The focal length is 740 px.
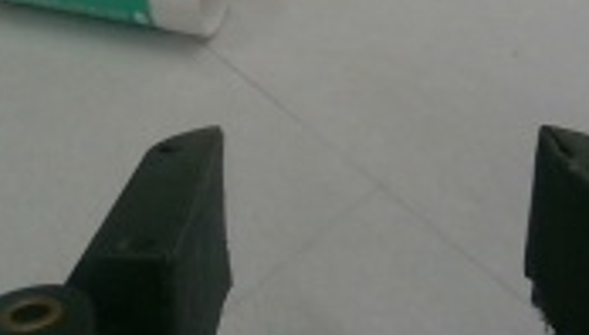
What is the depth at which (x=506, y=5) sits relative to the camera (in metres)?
0.22

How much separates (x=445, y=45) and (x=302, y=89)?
0.04m

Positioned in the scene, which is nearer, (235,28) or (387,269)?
(387,269)

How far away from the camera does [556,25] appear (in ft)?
0.69

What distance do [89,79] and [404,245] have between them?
10.0 cm

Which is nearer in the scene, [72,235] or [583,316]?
[583,316]

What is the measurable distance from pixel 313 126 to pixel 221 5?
1.93 inches

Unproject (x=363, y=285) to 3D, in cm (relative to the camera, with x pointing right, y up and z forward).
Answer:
(1.5, -2.6, 16.4)

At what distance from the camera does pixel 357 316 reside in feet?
0.52

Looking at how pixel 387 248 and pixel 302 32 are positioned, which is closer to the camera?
pixel 387 248

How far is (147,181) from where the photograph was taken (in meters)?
0.09

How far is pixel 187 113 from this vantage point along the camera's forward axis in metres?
0.20

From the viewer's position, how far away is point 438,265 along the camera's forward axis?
16.5 cm

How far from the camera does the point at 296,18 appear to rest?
8.57 inches

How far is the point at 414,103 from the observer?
0.639 ft

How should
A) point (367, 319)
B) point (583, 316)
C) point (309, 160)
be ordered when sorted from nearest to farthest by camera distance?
point (583, 316)
point (367, 319)
point (309, 160)

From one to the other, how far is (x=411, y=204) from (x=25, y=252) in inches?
3.59

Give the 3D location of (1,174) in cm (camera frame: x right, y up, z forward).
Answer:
(-7.4, -0.2, 18.8)

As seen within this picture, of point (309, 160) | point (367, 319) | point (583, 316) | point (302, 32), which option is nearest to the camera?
point (583, 316)

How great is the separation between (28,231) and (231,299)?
0.173 ft

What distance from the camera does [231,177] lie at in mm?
184

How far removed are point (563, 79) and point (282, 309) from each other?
0.330ft

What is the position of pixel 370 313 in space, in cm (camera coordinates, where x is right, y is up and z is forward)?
(1.7, -3.1, 15.9)
